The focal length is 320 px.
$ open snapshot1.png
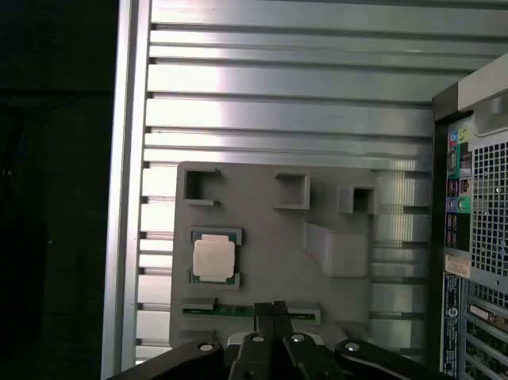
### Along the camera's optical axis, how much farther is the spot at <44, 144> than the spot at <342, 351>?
43 in

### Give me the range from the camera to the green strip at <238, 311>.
13 in

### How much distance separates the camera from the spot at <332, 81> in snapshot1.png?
14 in

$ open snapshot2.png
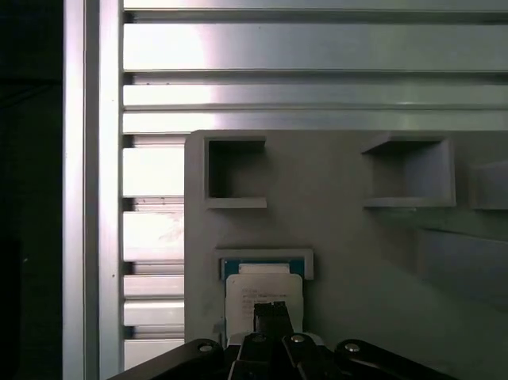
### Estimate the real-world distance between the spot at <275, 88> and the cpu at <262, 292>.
5 in

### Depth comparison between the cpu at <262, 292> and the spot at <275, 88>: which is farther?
The spot at <275, 88>

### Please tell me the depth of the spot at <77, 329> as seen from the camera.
8 in

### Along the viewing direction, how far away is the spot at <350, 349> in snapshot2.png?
4 in

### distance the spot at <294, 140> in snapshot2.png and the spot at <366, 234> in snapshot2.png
3 in

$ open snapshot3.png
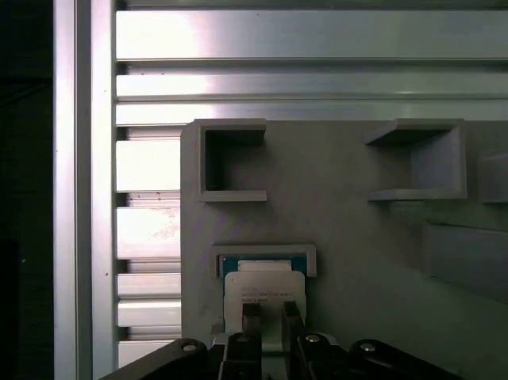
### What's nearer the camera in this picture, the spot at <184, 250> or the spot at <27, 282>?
The spot at <184, 250>

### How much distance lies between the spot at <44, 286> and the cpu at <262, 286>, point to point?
44 in

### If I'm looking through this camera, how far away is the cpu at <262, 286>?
6 in

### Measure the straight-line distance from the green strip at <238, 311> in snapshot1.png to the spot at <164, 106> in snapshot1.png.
10 in

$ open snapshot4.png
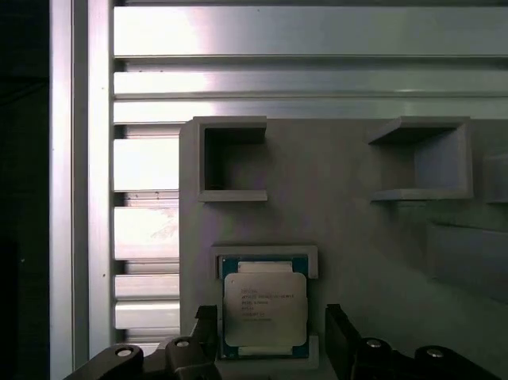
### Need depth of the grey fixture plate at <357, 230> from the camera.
7 in

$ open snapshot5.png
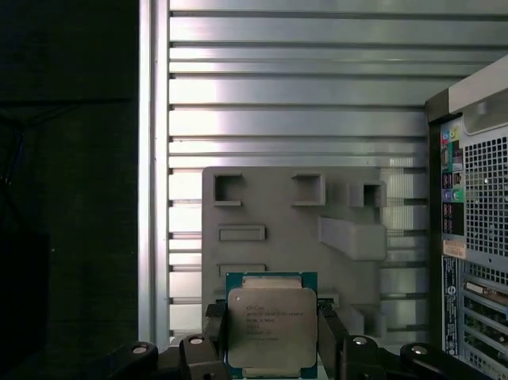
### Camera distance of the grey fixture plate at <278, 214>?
15 in

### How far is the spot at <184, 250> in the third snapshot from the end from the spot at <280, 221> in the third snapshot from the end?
2 in

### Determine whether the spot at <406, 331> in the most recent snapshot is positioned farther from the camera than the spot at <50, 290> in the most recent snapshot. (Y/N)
N

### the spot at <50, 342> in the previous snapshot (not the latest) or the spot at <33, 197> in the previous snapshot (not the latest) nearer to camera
The spot at <50, 342> in the previous snapshot (not the latest)

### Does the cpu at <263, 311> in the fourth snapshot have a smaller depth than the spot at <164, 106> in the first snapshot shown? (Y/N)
Y

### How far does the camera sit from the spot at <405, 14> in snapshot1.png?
14 in

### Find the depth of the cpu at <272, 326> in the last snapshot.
6 in

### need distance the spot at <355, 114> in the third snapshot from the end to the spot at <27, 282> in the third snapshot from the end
46 in

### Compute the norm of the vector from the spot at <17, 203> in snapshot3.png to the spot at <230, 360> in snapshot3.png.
47 in

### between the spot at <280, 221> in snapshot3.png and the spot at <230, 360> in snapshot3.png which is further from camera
The spot at <280, 221> in snapshot3.png

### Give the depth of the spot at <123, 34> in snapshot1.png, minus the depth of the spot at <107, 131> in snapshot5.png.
-34 in

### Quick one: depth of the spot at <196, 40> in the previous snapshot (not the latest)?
7 in

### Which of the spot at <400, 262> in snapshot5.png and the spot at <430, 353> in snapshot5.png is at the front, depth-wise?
The spot at <430, 353> in snapshot5.png

